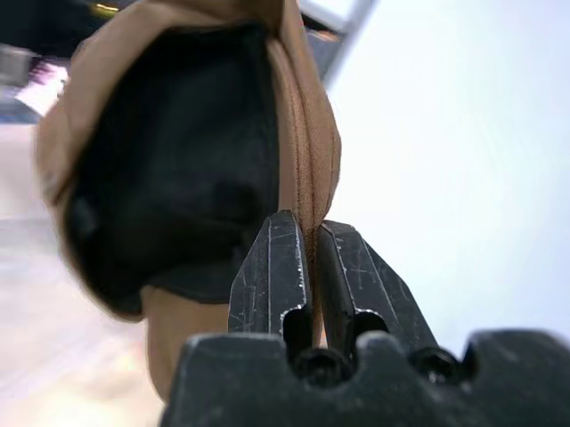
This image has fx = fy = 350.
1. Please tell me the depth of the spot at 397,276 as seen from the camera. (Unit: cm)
7.0 cm
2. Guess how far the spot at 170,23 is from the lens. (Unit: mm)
152 mm
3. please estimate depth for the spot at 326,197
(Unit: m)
0.098 m
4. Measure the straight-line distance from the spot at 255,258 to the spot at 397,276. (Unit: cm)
2.9 cm
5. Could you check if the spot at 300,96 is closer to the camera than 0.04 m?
no
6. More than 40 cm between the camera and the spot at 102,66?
no
